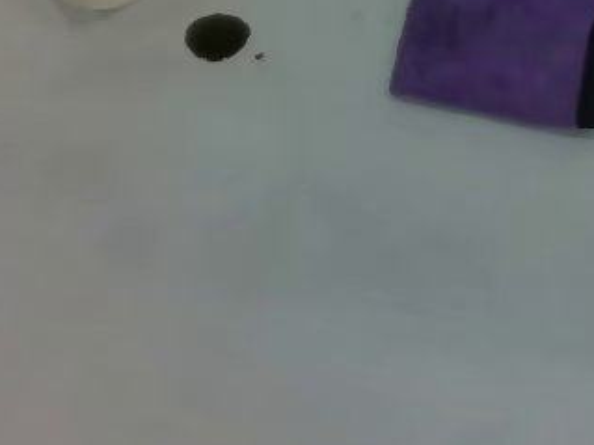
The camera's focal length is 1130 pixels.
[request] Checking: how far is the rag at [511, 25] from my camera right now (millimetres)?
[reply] approx. 583 millimetres
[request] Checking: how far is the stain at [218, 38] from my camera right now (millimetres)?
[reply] approx. 598 millimetres
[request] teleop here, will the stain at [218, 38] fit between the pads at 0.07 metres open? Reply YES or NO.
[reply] YES
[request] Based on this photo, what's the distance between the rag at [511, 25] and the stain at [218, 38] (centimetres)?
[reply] approx. 15.4 centimetres
